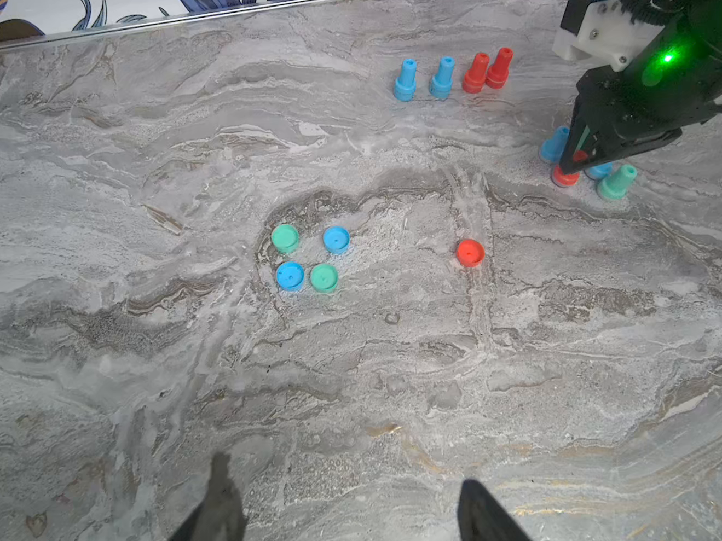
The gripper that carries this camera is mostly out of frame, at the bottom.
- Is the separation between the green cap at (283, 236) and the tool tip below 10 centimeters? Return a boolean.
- False
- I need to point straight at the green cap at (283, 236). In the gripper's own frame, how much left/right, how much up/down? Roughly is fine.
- Left 7 centimeters; down 3 centimeters
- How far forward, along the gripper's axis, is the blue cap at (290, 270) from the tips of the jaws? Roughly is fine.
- 26 centimeters
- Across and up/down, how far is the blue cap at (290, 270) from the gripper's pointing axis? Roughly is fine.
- Left 6 centimeters; down 5 centimeters
